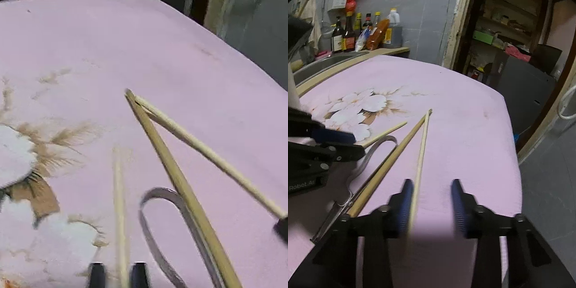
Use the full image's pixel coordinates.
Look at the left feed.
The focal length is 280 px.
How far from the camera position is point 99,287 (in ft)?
0.301

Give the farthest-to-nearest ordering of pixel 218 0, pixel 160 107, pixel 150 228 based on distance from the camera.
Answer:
pixel 218 0 → pixel 160 107 → pixel 150 228

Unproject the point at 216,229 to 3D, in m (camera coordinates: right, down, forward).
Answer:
(0.037, 0.041, 0.133)

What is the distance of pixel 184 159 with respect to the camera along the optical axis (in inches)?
6.36

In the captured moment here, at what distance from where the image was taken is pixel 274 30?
812 millimetres

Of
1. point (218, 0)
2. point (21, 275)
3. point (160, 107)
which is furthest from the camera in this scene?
point (218, 0)

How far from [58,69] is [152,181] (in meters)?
0.122

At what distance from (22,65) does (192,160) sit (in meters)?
0.152

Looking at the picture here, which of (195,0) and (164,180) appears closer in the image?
(164,180)

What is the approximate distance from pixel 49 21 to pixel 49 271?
252mm

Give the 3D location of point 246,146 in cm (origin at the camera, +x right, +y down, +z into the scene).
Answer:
(6.6, -0.1, 17.5)

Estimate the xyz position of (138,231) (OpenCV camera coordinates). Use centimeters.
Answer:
(-0.2, 4.1, 12.9)

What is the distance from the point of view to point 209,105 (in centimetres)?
19.9

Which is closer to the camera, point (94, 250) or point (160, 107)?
point (94, 250)

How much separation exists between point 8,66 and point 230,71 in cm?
18.6

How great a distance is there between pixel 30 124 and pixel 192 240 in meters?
0.117

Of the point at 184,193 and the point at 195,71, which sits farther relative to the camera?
the point at 195,71

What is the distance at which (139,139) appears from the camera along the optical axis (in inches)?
6.69

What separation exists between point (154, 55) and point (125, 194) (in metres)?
0.145

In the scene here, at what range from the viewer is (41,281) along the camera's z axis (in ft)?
0.339

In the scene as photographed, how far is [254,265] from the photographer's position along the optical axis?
12.2 cm

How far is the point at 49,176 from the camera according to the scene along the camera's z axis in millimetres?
144

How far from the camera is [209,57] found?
252 millimetres
